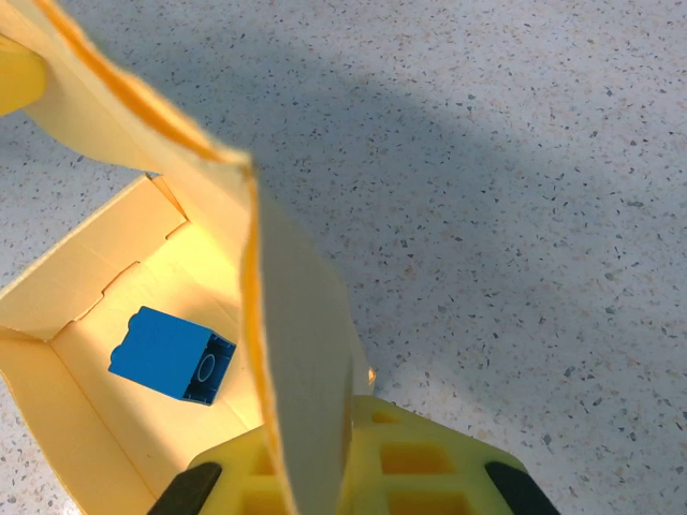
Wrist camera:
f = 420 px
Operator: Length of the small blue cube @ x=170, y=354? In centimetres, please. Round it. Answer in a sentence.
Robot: The physical length of the small blue cube @ x=170, y=354 comes to roughly 5 centimetres.
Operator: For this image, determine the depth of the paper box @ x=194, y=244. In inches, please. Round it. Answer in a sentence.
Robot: In camera coordinates, the paper box @ x=194, y=244 has a depth of 9 inches.
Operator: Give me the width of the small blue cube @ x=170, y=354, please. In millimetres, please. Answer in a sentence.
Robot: The small blue cube @ x=170, y=354 is approximately 31 millimetres in width.
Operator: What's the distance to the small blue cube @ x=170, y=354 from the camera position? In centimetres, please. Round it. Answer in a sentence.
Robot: The camera sees the small blue cube @ x=170, y=354 at a depth of 18 centimetres.
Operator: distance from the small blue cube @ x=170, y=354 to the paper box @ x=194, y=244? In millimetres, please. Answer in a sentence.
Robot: The segment joining the small blue cube @ x=170, y=354 and the paper box @ x=194, y=244 has a length of 74 millimetres.
